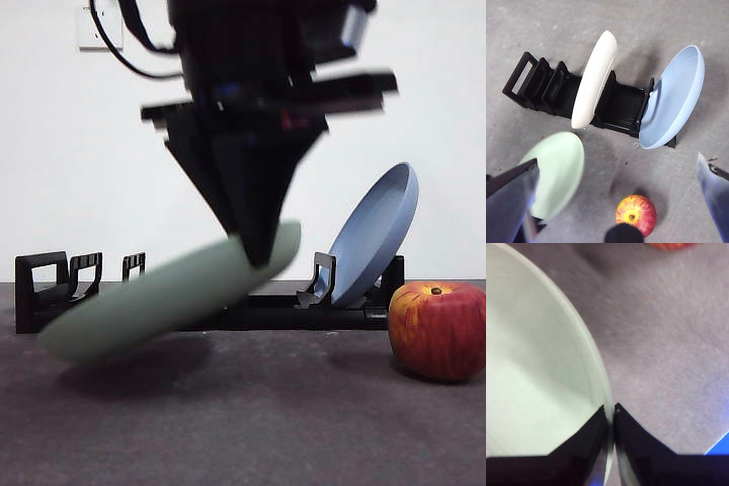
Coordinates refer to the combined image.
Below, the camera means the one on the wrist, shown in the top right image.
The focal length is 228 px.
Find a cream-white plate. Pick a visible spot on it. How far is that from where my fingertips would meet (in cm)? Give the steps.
Where the fingertips would meet: at (620, 164), depth ≈ 13.4 cm
Cream-white plate: at (594, 78), depth ≈ 36.2 cm
Ahead = object depth - fingertip depth = 36.2 - 13.4 = 22.8 cm
Right of the fingertips ≈ -4.2 cm
Down from the fingertips ≈ -9.3 cm
Straight-line distance = √(ahead² + right² + down²) = √(22.8² + (-4.2)² + (-9.3)²) = 25.0 cm
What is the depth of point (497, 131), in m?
0.575
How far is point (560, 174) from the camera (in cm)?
49.6
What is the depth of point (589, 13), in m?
0.670
